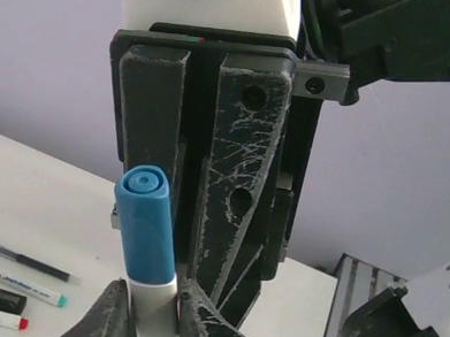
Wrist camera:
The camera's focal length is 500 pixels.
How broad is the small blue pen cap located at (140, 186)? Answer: 1.2 cm, roughly.
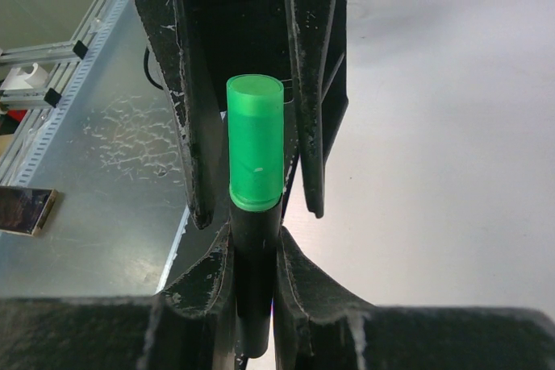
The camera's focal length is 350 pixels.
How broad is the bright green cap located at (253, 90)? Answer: 1.4 cm, roughly.
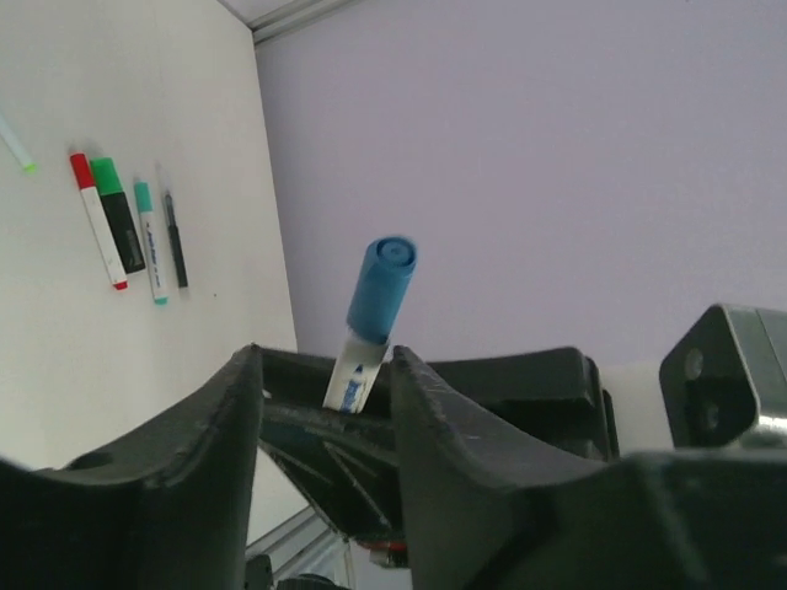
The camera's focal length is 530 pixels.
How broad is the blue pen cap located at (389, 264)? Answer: 1.1 cm, roughly.
